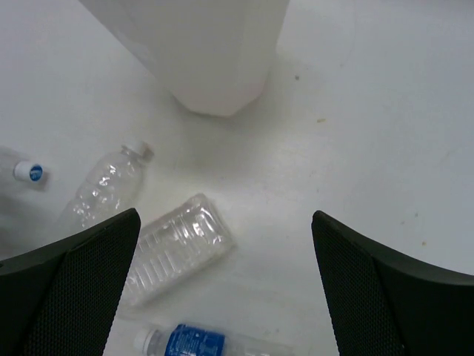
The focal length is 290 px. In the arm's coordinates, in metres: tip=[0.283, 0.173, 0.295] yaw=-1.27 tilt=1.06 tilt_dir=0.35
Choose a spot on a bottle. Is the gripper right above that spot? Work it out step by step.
Bottle: at (109, 189)
Spot straight below the gripper: (250, 226)
Gap right in the picture ≈ -0.204 m
Gap up in the picture ≈ 0.051 m
Picture right, in the arm's axes = (cos(yaw), sin(yaw)) = (cos(-1.27), sin(-1.27)) = (0.296, -0.955)
Picture up, in the arm's axes = (-sin(yaw), cos(yaw)) = (0.955, 0.296)
Move = gap right * picture right + gap up * picture up = -0.204 * (0.296, -0.955) + 0.051 * (0.955, 0.296) = (-0.012, 0.210) m
Target = tip + move = (0.283, 0.173) + (-0.012, 0.210) = (0.271, 0.383) m
Length of the move = sqrt((-0.012)^2 + 0.210^2) = 0.210 m
Lined up (within 0.02 m)? 0.210 >= 0.02, so no
